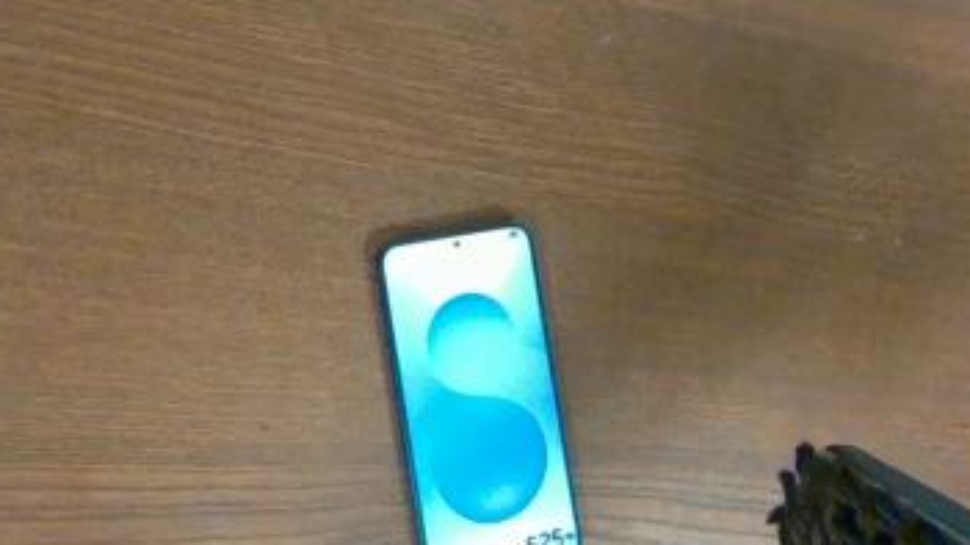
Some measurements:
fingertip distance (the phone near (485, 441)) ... 32.4 cm.
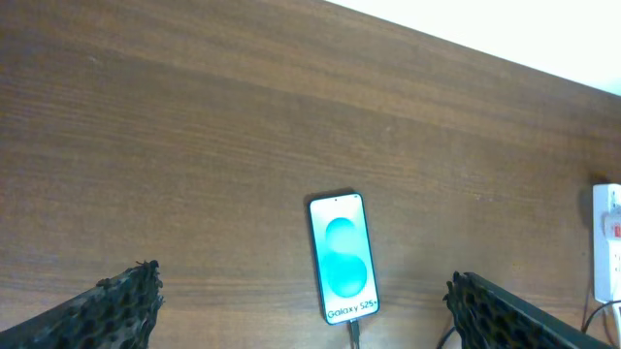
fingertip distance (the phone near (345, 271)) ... 32.4 cm.
